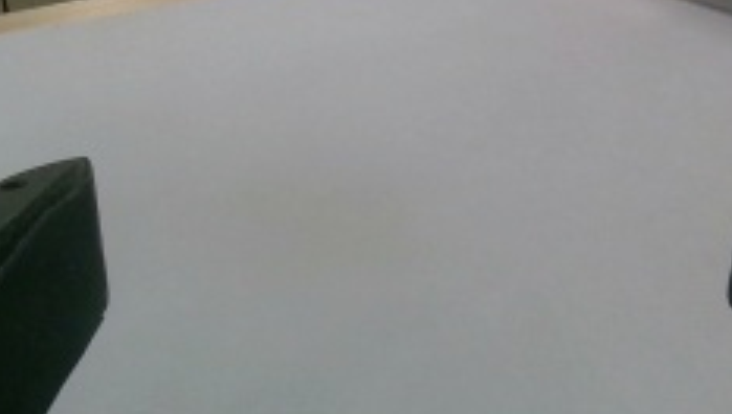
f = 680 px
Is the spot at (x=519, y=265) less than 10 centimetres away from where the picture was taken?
no
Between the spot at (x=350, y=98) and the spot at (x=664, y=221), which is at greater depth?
The spot at (x=350, y=98), it's more distant.
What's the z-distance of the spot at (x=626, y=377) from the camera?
Close to 19.4 centimetres.
